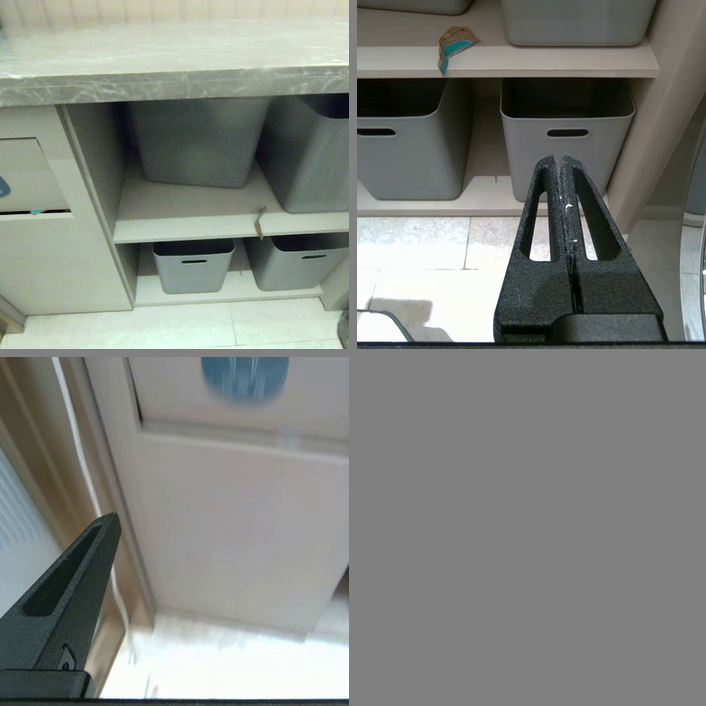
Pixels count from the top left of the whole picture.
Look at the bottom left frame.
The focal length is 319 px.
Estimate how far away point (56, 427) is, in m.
0.410
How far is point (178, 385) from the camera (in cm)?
39.6
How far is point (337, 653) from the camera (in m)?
0.788
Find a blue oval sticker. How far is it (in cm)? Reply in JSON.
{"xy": [245, 378], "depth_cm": 37.3}
